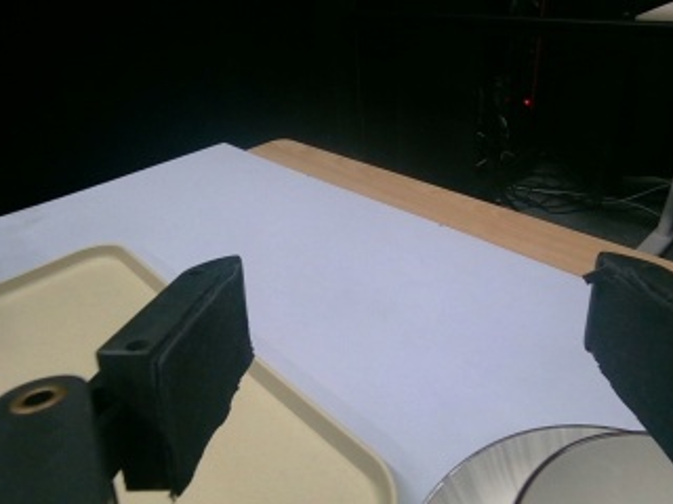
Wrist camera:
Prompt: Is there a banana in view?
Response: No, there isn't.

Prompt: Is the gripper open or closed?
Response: It's open.

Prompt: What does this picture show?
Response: A robot gripper's two dark fingers are above a table with a white surface, with a cream tray on the left and a round plate-like object at the lower right.

Prompt: Looking at this photo, would you say the plate at (480, 475) is nearer to the camera than the spot at pixel (518, 177)? Format: JSON
Response: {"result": true}

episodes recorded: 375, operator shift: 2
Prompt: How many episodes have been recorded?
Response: 375 episodes have been recorded.

